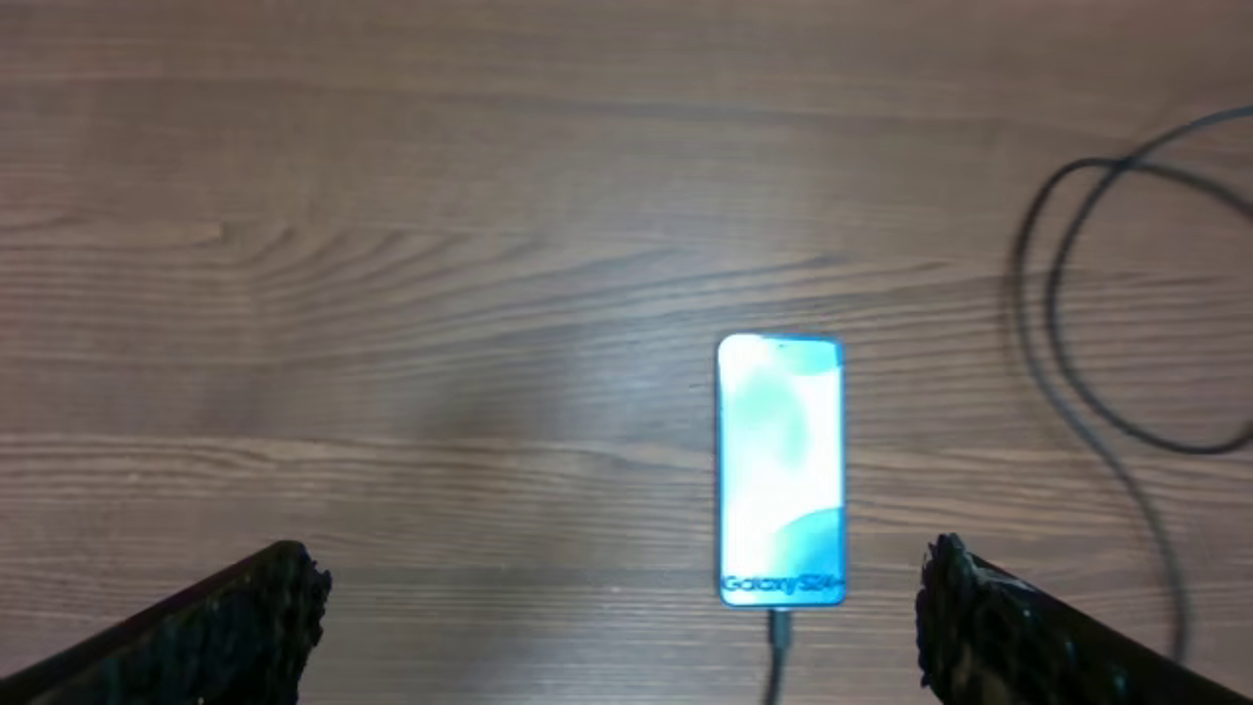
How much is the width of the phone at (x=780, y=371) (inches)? 3.0 inches.
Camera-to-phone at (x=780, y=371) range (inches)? 15.0 inches.
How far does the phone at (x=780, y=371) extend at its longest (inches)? 6.3 inches.
